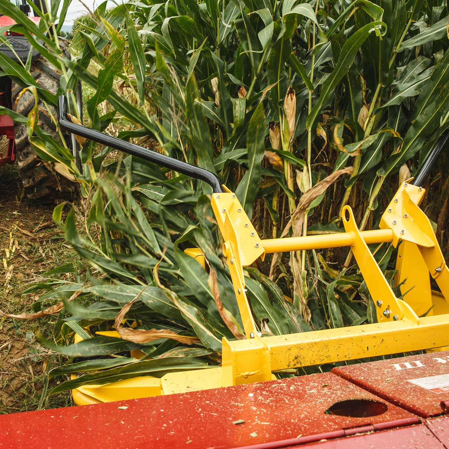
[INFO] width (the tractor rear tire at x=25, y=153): 0.421 metres.
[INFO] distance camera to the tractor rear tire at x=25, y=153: 4.938 metres.
